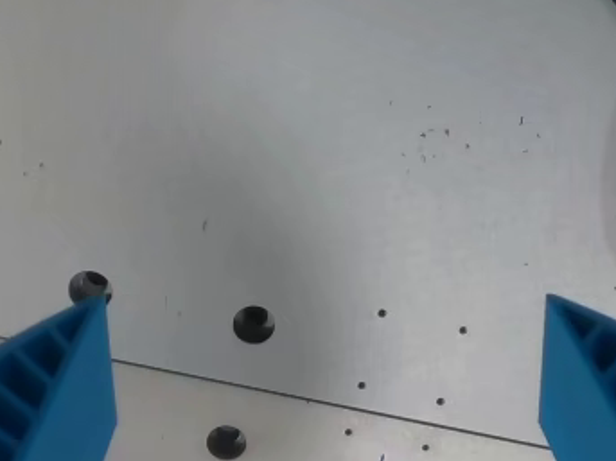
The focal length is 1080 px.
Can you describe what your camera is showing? Two blue gripper fingers are open above a scuffed grey surface with dark round holes and a thin seam running across it.
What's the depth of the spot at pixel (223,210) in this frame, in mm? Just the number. 449
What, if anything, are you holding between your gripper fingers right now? Nothing, the gripper is empty.
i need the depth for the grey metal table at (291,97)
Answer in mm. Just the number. 432
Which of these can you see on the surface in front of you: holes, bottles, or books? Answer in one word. Holes
